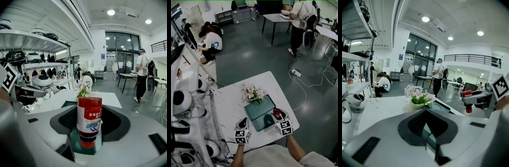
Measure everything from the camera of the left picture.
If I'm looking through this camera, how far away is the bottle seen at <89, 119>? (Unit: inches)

3 inches

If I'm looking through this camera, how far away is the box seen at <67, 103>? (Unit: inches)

12 inches

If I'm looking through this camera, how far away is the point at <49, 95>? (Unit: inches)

28 inches

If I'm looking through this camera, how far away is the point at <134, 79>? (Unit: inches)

118 inches

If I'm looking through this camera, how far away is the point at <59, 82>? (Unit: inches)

45 inches

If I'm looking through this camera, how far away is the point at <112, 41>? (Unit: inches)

120 inches

